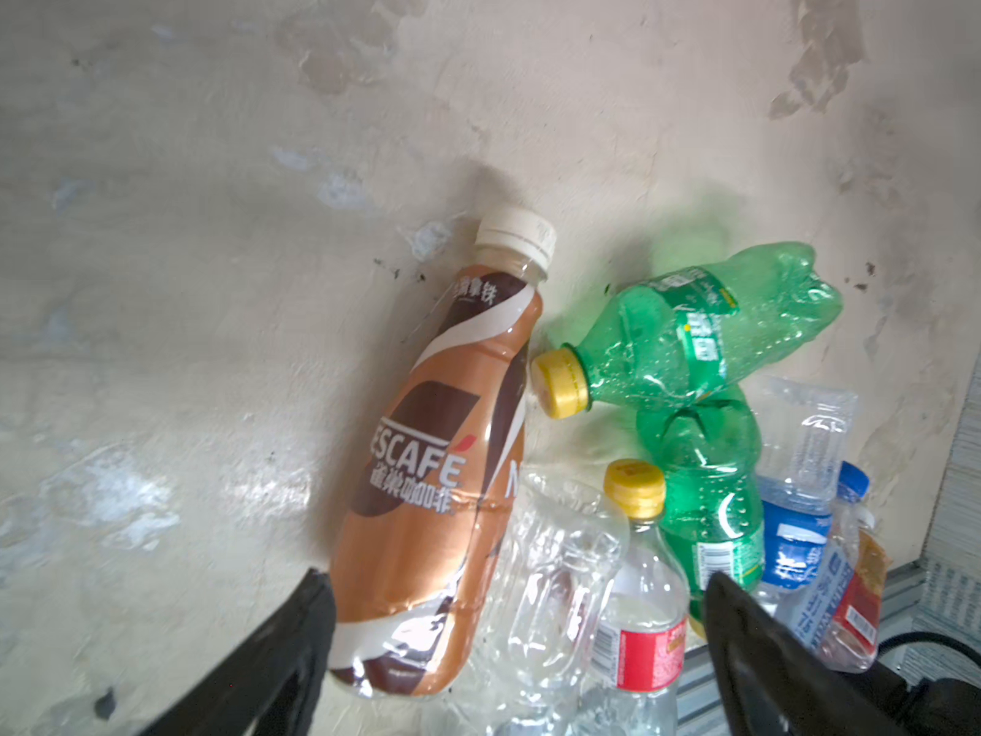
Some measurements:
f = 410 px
If the photo is revealed on screen with an upward wipe, which of the barcode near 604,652 or the green bottle near 702,440 shows up first?

the barcode

Coming at the barcode from the side nearest the gripper: is that from the right or left in the image?

left

If this image were spun half a turn, would the gripper appear right of the barcode?

yes

Rotating the picture 90 degrees counterclockwise, which would sit farther right, the green bottle near 702,440 or the barcode?

the barcode

